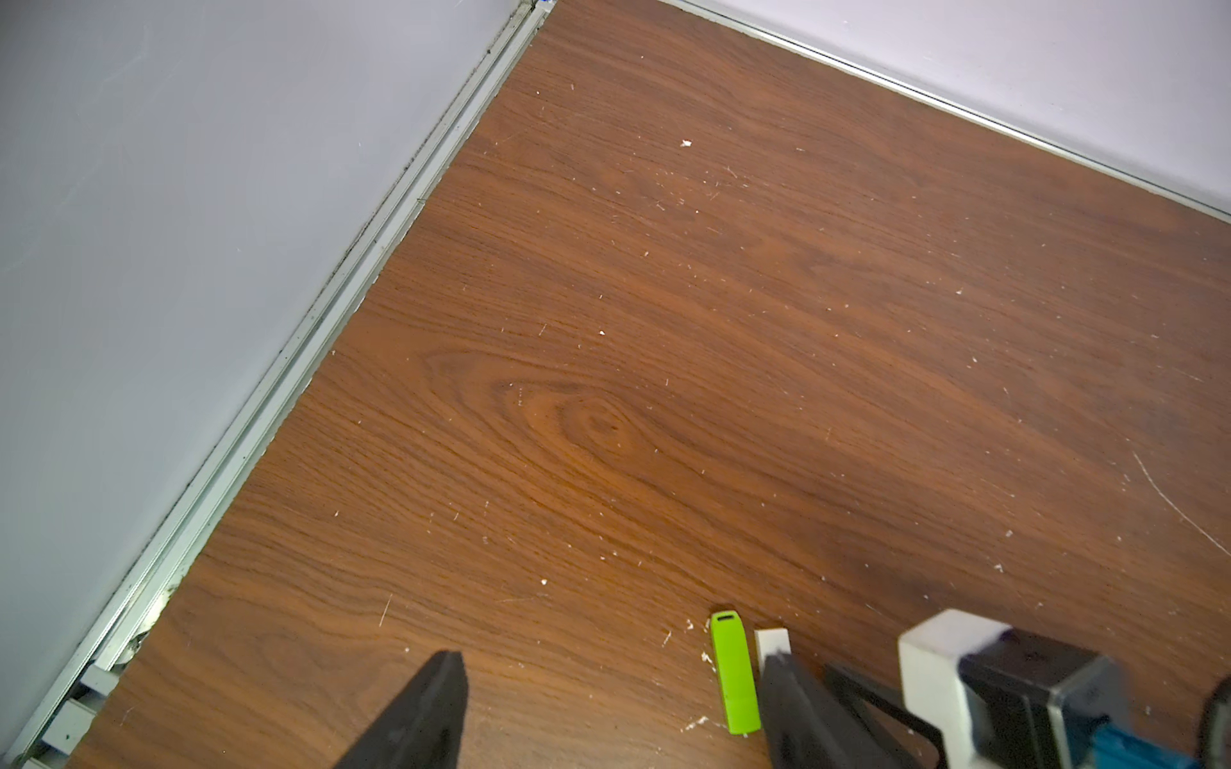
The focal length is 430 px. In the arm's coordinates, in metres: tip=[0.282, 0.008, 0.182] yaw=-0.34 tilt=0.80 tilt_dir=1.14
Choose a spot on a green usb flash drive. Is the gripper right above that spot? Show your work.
Green usb flash drive: pixel (733, 661)
Spot straight below the gripper: (589, 595)
Offset right in the picture ~ 0.080 m
Offset up in the picture ~ -0.032 m
Picture right, in the arm's axes = (cos(yaw), sin(yaw)) = (cos(-0.34), sin(-0.34)) = (0.943, -0.333)
Picture up, in the arm's axes = (-sin(yaw), cos(yaw)) = (0.333, 0.943)
Move = offset right * picture right + offset up * picture up = 0.080 * (0.943, -0.333) + (-0.032) * (0.333, 0.943) = (0.065, -0.057) m
Goal = tip + move = (0.282, 0.008) + (0.065, -0.057) = (0.347, -0.049) m
Length of the move = sqrt(0.065**2 + (-0.057)**2) = 0.086 m
Lined up (within 0.02 m)? 0.086 >= 0.02, so no
